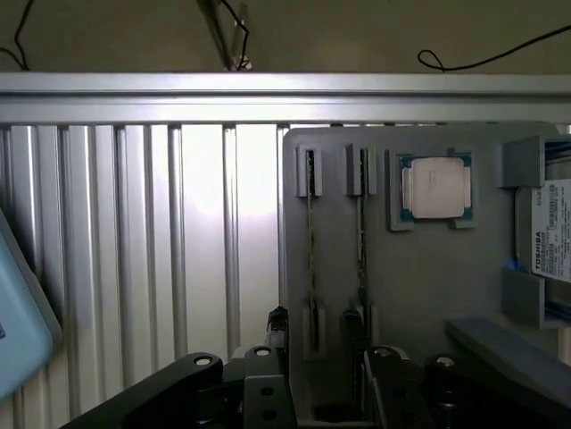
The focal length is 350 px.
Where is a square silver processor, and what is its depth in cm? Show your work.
Pixel: (437, 187)
Edges: (402, 187), (470, 187)
Apparent size = 470 - 402 = 68 px
Physical size ≈ 4.8 cm
Distance from the camera = focal length × physical size / apparent size = 350 × 4.8 / 68 = 24.7 cm
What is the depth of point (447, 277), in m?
0.257
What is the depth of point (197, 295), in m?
0.258
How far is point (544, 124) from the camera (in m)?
0.260
